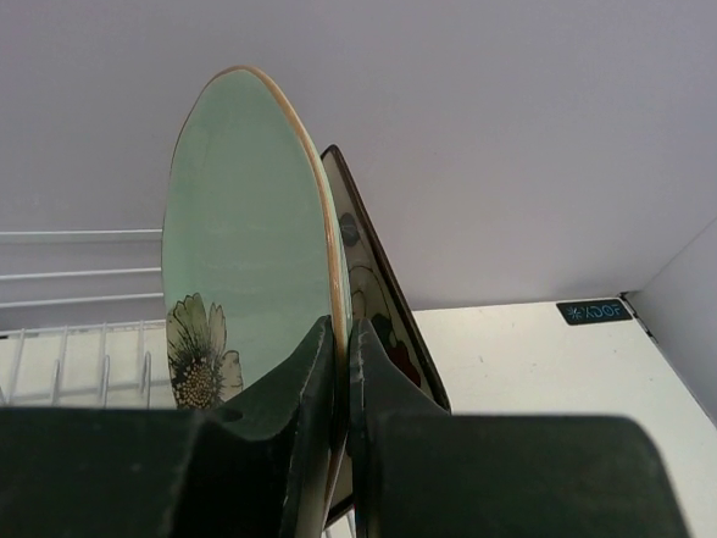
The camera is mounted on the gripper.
Point x=531, y=520 — depth (millimeters)? Roughly is fine. Say it as you would aloud.
Answer: Thirty millimetres
Distance of point x=404, y=210 from the lens (millimeters)? Roughly is fine. Say it as you would aloud.
Answer: Four hundred twenty-eight millimetres
Estimate how far from the lens point x=387, y=33 is. [millimeters] Roughly is fine. Say it as you would aloud.
Answer: Two hundred ninety-nine millimetres
